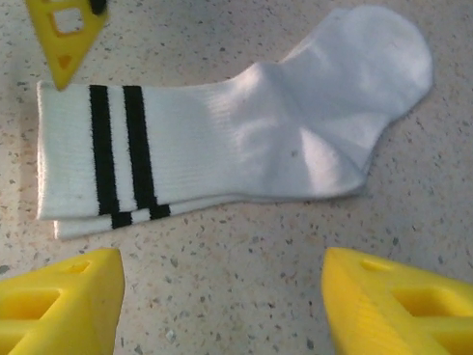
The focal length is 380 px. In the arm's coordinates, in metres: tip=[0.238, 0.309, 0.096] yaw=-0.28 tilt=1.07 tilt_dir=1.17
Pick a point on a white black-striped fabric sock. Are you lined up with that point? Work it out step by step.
White black-striped fabric sock: at (225, 133)
Going straight down, the gripper lands at: (178, 317)
Error right in the image ≈ 0.022 m
Error up in the image ≈ 0.097 m
Image right, in the arm's axes = (cos(yaw), sin(yaw)) = (cos(-0.28), sin(-0.28)) = (0.961, -0.276)
Image up, in the arm's axes = (-sin(yaw), cos(yaw)) = (0.276, 0.961)
Move = error right * image right + error up * image up = 0.022 * (0.961, -0.276) + 0.097 * (0.276, 0.961) = (0.048, 0.087) m
New position = tip + move = (0.238, 0.309) + (0.048, 0.087) = (0.286, 0.396) m
Length of the move = sqrt(0.048^2 + 0.087^2) = 0.099 m
Lined up (within 0.02 m)? 0.099 >= 0.02, so no
